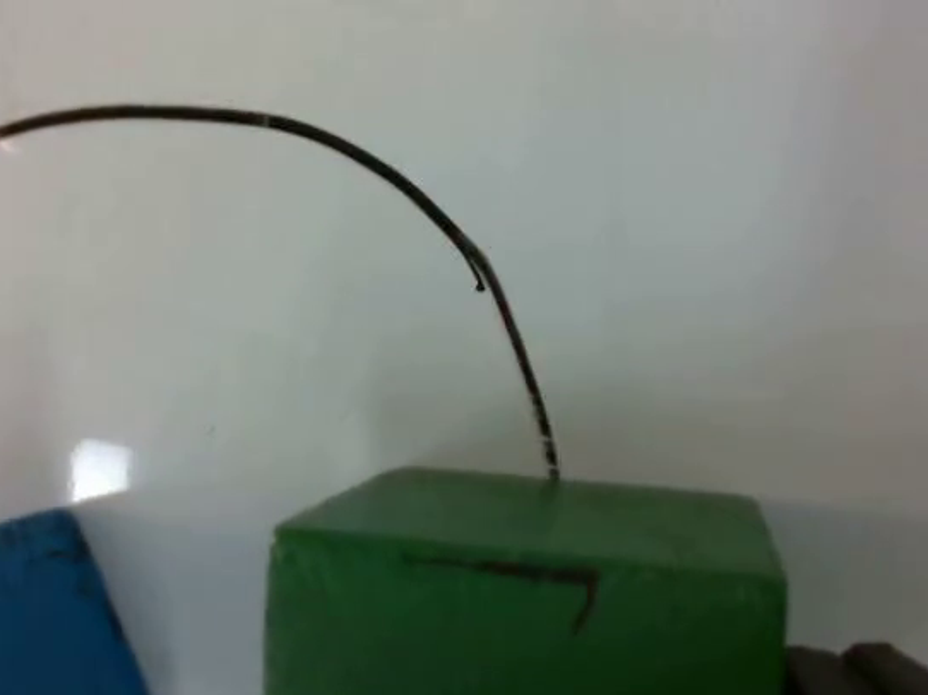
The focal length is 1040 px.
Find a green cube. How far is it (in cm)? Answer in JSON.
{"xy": [495, 649], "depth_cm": 9.8}
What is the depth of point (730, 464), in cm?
14.4
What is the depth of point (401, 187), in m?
0.151
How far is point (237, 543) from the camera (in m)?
0.163
